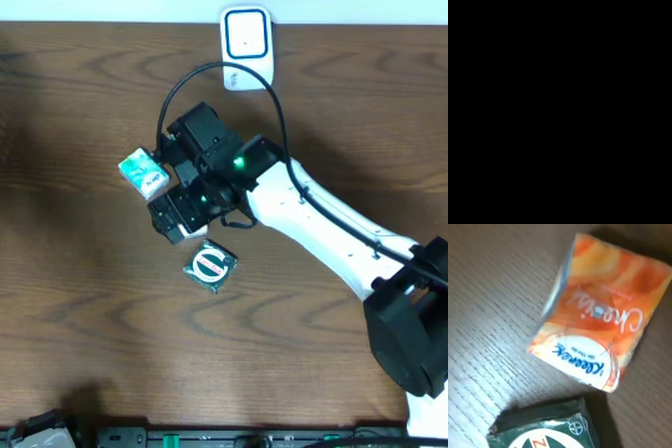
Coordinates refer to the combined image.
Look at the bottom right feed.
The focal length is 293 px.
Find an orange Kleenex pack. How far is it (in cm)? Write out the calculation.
Pixel: (605, 313)
Edges: (568, 375), (626, 250)
Span in the image = sqrt((626 - 568)^2 + (375 - 250)^2) = 138 px
Real span ≈ 7.2 cm
Depth = focal length * real span / span in the image = 293 * 7.2 / 138 = 15.3 cm
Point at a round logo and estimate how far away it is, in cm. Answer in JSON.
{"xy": [550, 433], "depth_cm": 16.7}
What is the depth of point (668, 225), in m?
0.163
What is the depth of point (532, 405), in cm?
19.4
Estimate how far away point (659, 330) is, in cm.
16.9
